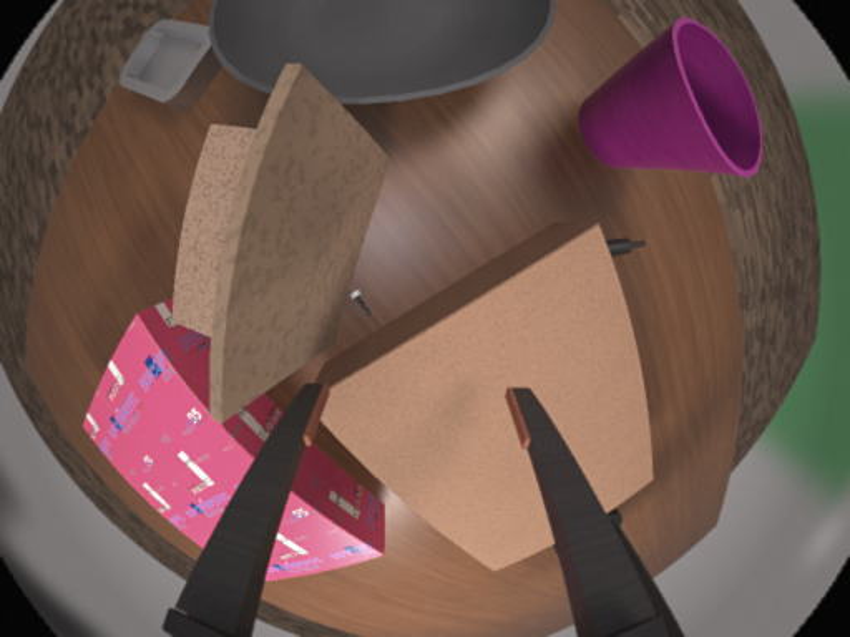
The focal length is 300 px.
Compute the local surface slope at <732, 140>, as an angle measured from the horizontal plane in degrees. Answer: Approx. 83 degrees.
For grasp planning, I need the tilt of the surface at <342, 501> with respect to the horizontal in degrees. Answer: Approx. 90 degrees.
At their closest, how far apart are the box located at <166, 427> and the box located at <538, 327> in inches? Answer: Approx. 2 inches.
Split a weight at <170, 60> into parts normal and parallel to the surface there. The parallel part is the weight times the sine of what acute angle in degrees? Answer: Approx. 0 degrees.
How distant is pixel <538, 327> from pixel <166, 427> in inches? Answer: Approx. 9 inches.
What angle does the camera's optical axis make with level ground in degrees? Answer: Approx. 73 degrees.
